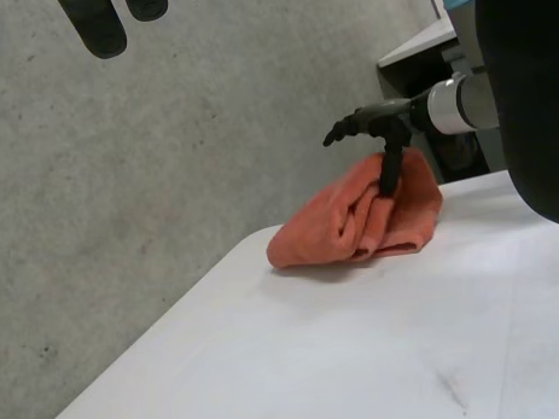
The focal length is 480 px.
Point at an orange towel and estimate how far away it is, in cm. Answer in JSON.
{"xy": [350, 223], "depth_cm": 57.2}
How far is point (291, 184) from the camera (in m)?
1.14
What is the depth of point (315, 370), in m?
0.45
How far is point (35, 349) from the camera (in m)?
0.60
